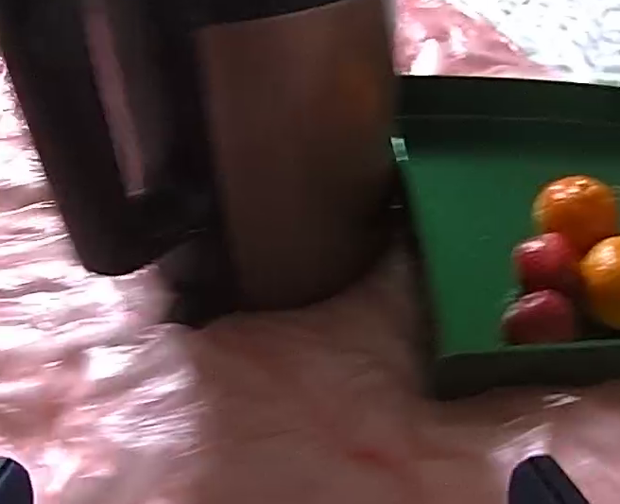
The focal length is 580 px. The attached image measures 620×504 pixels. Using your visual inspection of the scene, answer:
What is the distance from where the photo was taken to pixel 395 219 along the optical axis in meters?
0.311

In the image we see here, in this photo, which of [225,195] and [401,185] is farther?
[401,185]

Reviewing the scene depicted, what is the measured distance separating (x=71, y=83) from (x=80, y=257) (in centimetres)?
6.9

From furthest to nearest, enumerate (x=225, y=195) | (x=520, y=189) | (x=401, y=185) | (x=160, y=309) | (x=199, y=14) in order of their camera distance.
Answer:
(x=520, y=189) > (x=401, y=185) > (x=160, y=309) > (x=225, y=195) > (x=199, y=14)

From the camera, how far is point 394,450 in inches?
7.72

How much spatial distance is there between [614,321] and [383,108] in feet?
0.474

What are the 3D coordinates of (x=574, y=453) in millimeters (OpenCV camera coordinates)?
(99, 73, 191)

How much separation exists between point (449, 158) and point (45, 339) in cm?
25.3

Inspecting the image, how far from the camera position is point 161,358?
0.239 metres

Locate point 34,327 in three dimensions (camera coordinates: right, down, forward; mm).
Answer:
(-128, 34, 248)

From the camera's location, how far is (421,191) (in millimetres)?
329

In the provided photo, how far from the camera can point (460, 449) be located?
0.196 meters

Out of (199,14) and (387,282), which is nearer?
(199,14)

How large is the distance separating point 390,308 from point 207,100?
0.132 meters

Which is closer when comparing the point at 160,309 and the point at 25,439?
the point at 25,439

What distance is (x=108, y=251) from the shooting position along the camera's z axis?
0.184m

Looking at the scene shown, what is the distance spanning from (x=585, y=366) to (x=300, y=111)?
0.501 ft

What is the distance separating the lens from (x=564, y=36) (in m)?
0.490

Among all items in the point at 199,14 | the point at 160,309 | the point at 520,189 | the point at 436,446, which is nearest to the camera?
the point at 199,14

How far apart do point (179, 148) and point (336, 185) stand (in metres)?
0.071

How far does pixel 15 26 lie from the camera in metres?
0.123

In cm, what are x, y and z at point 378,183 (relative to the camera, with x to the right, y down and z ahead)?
(3.3, -3.2, 27.5)

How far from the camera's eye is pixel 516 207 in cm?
31.8
